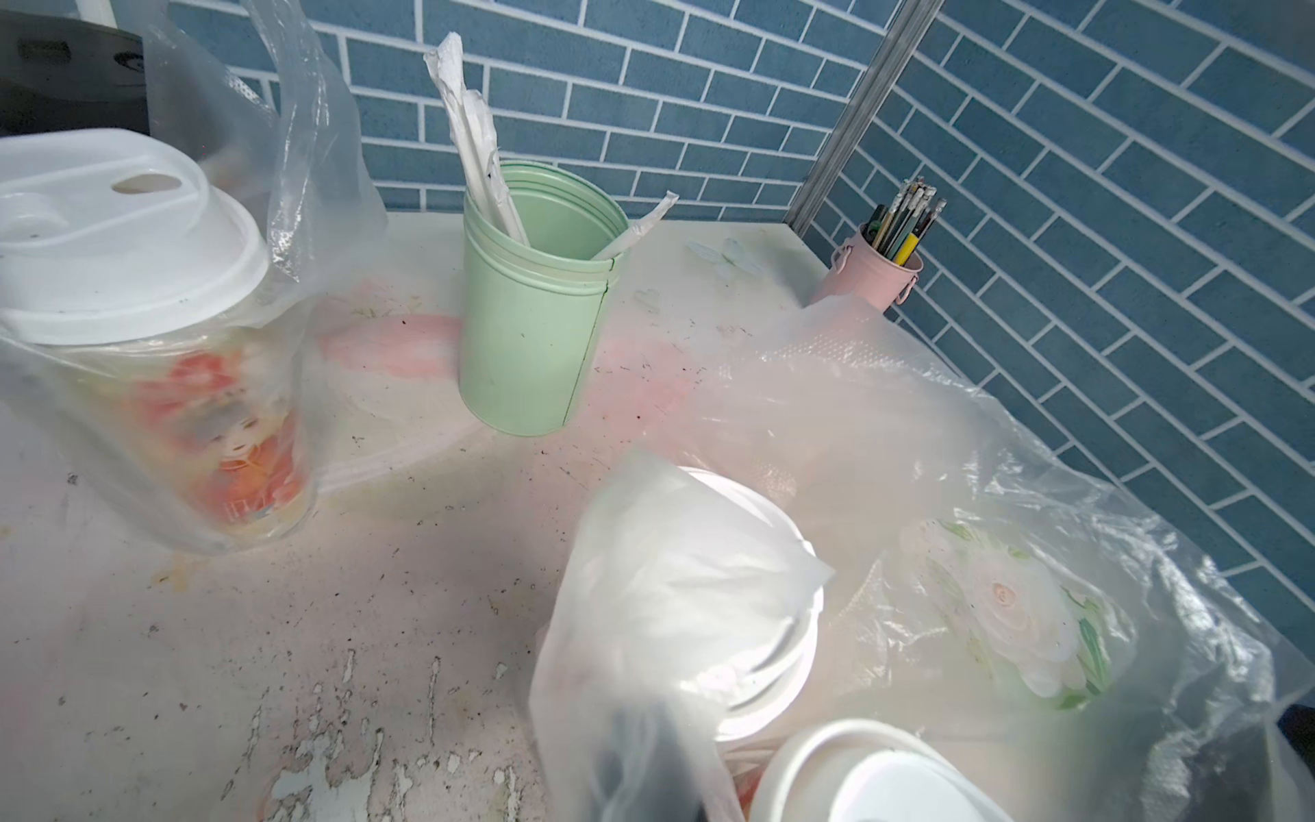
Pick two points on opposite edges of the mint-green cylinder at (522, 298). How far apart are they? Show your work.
Real size ≈ 9.4 cm
Endpoints: (465, 296), (607, 301)
Apparent size = √((607 − 465)² + (301 − 296)²) = 142 px
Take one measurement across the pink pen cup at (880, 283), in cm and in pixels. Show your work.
Real size ≈ 10.7 cm
Endpoints: (832, 263), (908, 295)
Apparent size = √((908 − 832)² + (295 − 263)²) = 82 px
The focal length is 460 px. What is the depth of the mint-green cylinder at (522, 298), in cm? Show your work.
Depth = focal length × real size ÷ apparent size = 460 × 9.4 ÷ 142 = 30.5 cm
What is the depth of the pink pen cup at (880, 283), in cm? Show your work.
Depth = focal length × real size ÷ apparent size = 460 × 10.7 ÷ 82 = 60.0 cm
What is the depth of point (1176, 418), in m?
0.54
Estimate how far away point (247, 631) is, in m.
0.25
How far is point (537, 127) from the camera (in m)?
0.53
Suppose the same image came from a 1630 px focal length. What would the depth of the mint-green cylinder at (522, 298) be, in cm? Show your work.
Depth = focal length × real size ÷ apparent size = 1630 × 9.4 ÷ 142 = 107.9 cm
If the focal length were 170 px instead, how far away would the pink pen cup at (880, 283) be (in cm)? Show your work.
Depth = focal length × real size ÷ apparent size = 170 × 10.7 ÷ 82 = 22.2 cm
